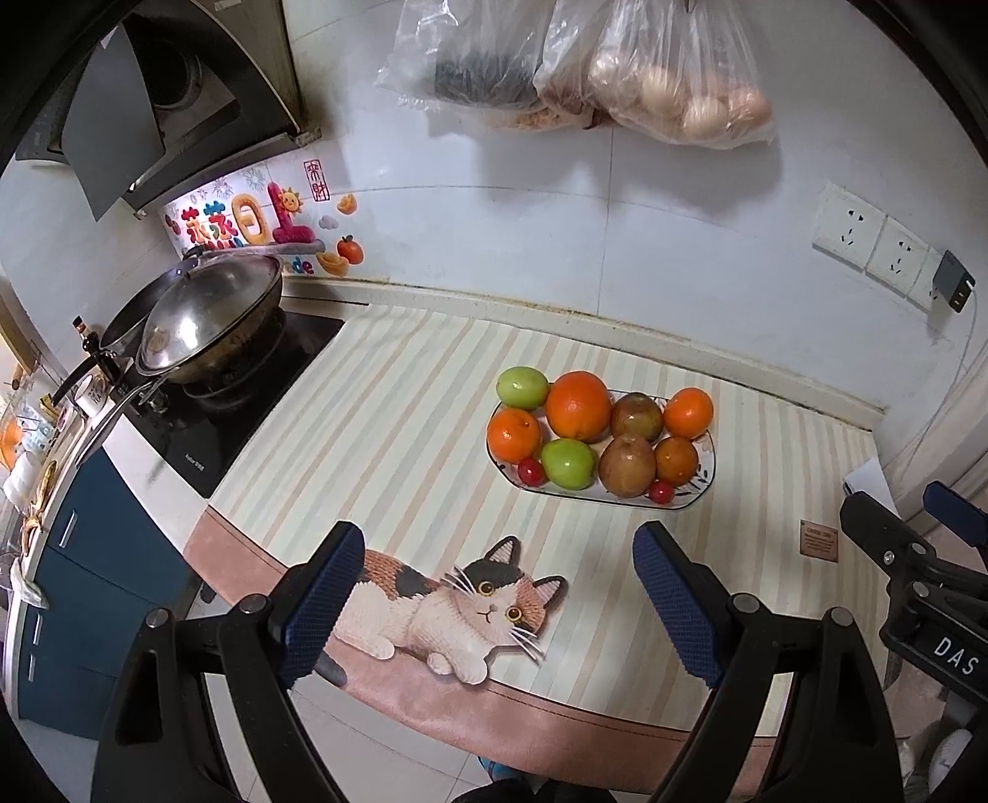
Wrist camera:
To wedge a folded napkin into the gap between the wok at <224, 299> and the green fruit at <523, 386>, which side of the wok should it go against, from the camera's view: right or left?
Right
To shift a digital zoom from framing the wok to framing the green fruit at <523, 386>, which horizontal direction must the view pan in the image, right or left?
Right
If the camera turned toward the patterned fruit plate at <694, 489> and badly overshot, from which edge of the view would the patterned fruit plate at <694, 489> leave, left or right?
Left
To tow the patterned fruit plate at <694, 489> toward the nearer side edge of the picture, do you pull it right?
Yes
